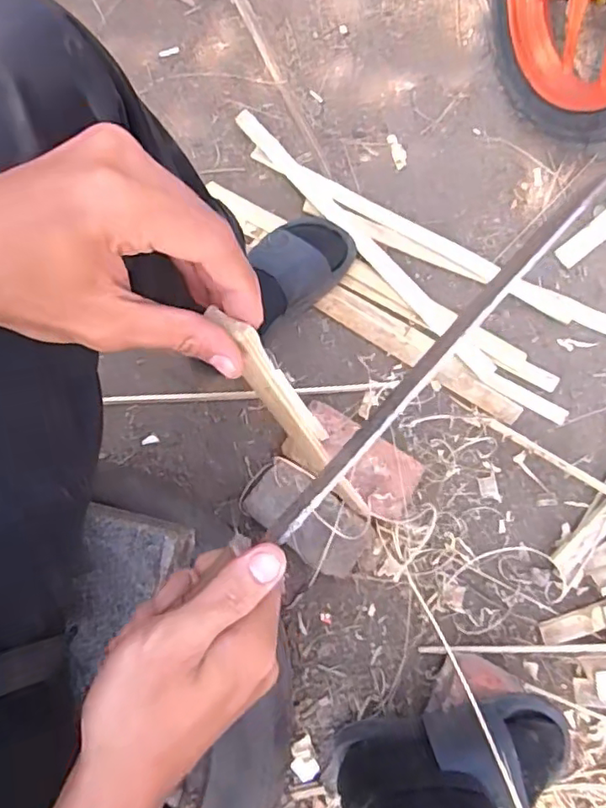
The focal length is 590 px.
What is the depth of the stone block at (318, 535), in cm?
73.7
